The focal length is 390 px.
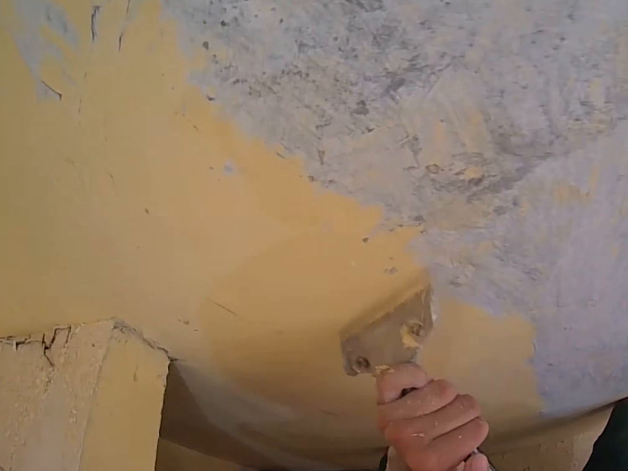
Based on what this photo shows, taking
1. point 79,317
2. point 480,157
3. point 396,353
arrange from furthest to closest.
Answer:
point 79,317 → point 396,353 → point 480,157

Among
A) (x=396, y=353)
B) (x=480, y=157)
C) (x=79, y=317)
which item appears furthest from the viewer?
(x=79, y=317)

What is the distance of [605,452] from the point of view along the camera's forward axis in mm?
482

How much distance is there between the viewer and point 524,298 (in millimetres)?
238

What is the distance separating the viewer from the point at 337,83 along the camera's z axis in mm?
139

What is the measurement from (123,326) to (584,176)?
0.393 metres

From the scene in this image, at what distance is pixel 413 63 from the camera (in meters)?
0.128

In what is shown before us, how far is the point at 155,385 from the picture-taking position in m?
0.354

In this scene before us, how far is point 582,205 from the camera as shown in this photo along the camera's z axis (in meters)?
0.168

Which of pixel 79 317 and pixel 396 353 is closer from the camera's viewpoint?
pixel 396 353

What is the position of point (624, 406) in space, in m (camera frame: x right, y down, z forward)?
(0.576, 0.353, 0.510)

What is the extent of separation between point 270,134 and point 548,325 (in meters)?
0.262

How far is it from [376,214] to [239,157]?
0.072m

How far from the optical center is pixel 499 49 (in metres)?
0.117

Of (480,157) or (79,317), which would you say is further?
(79,317)

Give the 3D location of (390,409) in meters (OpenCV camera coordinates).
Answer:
(0.046, 0.117, 0.236)

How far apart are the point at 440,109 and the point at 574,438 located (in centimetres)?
121.7

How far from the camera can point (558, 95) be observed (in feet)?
0.411

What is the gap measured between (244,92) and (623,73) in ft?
0.519

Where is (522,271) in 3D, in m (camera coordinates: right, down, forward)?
(0.129, 0.024, 0.215)

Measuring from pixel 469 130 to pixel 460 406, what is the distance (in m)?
0.178

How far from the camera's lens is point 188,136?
0.164 metres
